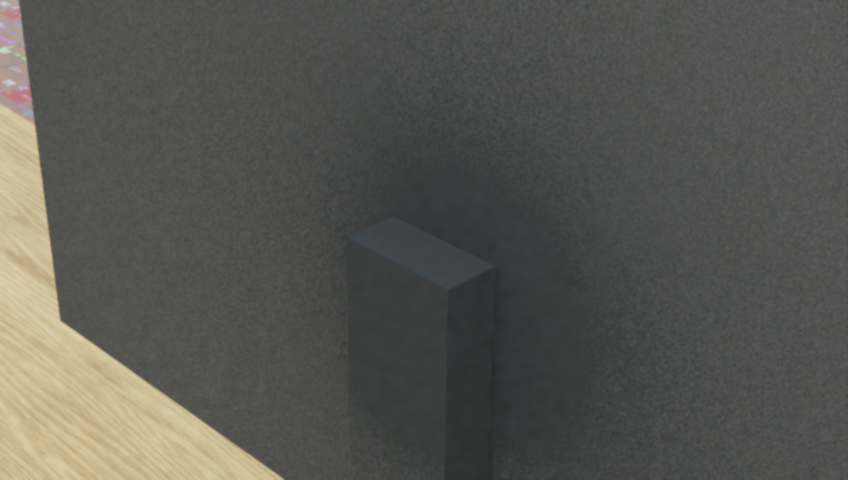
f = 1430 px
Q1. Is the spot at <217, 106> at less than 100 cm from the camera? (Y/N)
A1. Y.

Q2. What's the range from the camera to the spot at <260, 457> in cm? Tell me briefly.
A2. Depth: 70.6 cm.

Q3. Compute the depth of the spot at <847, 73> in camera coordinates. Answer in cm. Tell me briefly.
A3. Estimated at 39.6 cm.

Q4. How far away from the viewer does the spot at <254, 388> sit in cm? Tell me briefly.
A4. Approximately 68.8 cm.

